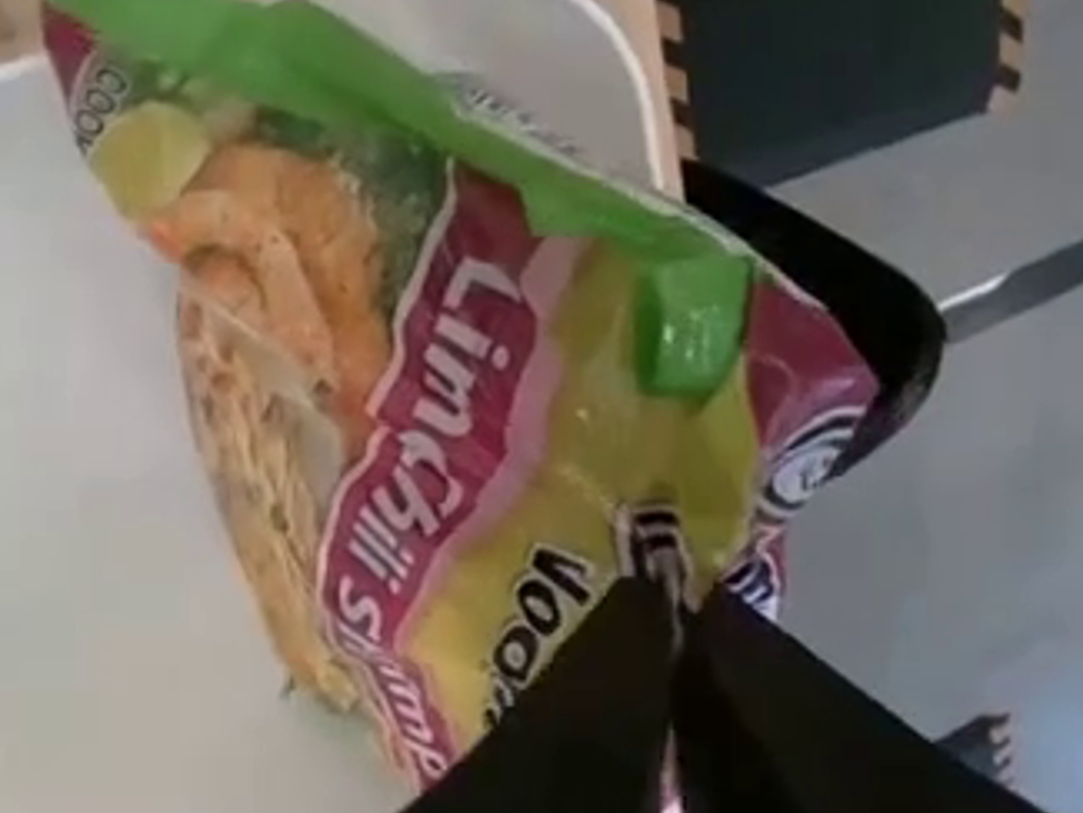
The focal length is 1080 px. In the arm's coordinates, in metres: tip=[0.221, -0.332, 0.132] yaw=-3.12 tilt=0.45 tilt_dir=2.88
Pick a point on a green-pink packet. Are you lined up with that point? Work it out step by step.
Green-pink packet: at (424, 404)
Spot straight below the gripper: (345, 264)
Error right in the picture ≈ -0.017 m (measured in the arm's xy plane; from this camera angle, the point appears right of the landing spot)
Error up in the picture ≈ 0.018 m (measured in the arm's xy plane; from this camera angle, the point appears below the landing spot)
Picture right, in the arm's axes = (cos(yaw), sin(yaw)) = (cos(-3.12), sin(-3.12)) = (-1.000, -0.022)
Picture up, in the arm's axes = (-sin(yaw), cos(yaw)) = (0.022, -1.000)
Move = error right * picture right + error up * picture up = -0.017 * (-1.000, -0.022) + 0.018 * (0.022, -1.000) = (0.017, -0.018) m
Target = tip + move = (0.221, -0.332) + (0.017, -0.018) = (0.238, -0.350) m
Length of the move = sqrt(0.017^2 + (-0.018)^2) = 0.025 m
Lined up (within 0.02 m)? 0.025 >= 0.02, so no
